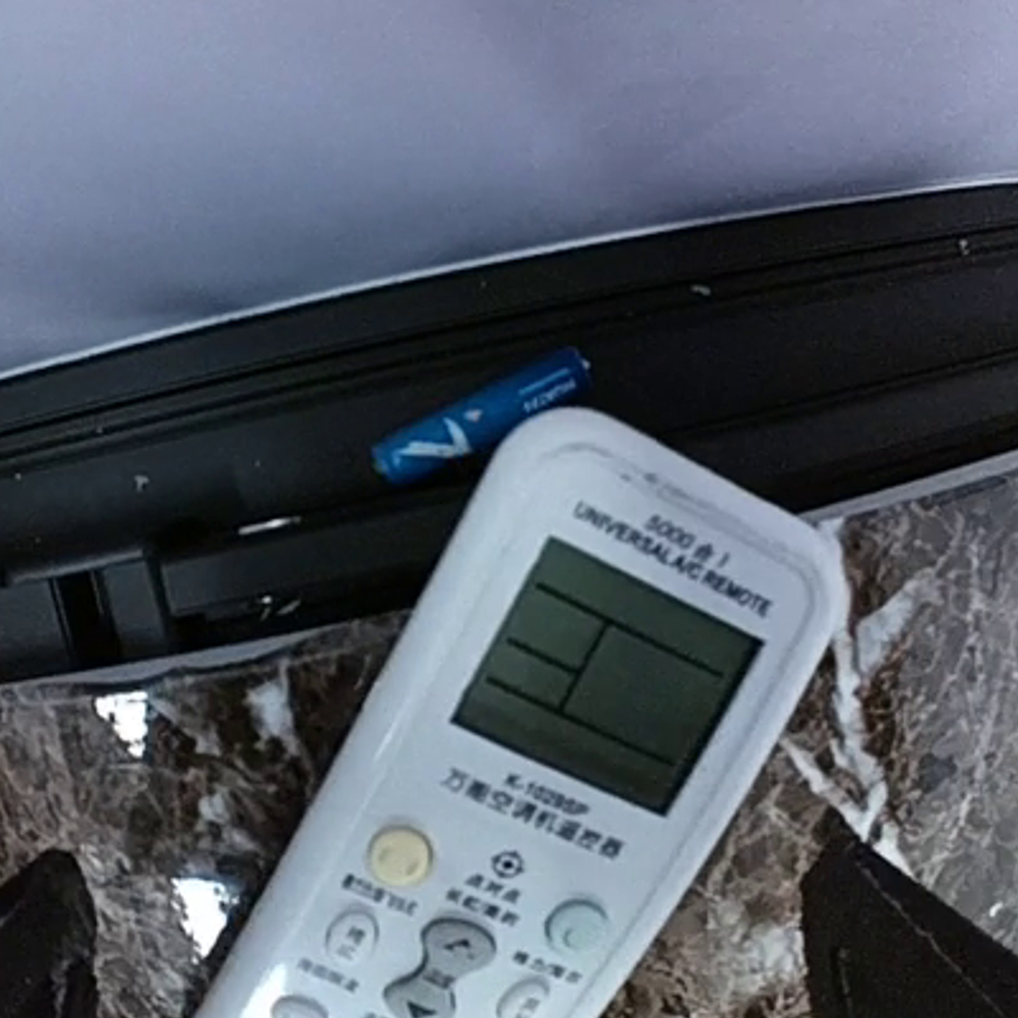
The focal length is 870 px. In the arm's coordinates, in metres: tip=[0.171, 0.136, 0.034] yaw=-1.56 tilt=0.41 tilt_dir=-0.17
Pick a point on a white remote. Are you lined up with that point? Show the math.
White remote: pixel (601, 660)
Where the gripper would land: (448, 881)
Offset right in the image ≈ 0.018 m
Offset up in the image ≈ 0.028 m
Image right, in the arm's axes = (cos(yaw), sin(yaw)) = (cos(-1.56), sin(-1.56)) = (0.011, -1.000)
Image up, in the arm's axes = (-sin(yaw), cos(yaw)) = (1.000, 0.011)
Move = offset right * image right + offset up * image up = 0.018 * (0.011, -1.000) + 0.028 * (1.000, 0.011) = (0.028, -0.018) m
Target = tip + move = (0.171, 0.136) + (0.028, -0.018) = (0.199, 0.118) m
Distance to move = sqrt(0.028^2 + (-0.018)^2) = 0.033 m
Lined up (within 0.02 m)? 0.033 >= 0.02, so no
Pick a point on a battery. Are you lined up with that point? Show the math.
Battery: pixel (467, 426)
Where the gripper would land: (448, 881)
Offset right in the image ≈ 0.009 m
Offset up in the image ≈ 0.056 m
Image right, in the arm's axes = (cos(yaw), sin(yaw)) = (cos(-1.56), sin(-1.56)) = (0.011, -1.000)
Image up, in the arm's axes = (-sin(yaw), cos(yaw)) = (1.000, 0.011)
Move = offset right * image right + offset up * image up = 0.009 * (0.011, -1.000) + 0.056 * (1.000, 0.011) = (0.056, -0.008) m
Target = tip + move = (0.171, 0.136) + (0.056, -0.008) = (0.227, 0.128) m
Distance to move = sqrt(0.056^2 + (-0.008)^2) = 0.057 m
Lined up (within 0.02 m)? 0.057 >= 0.02, so no
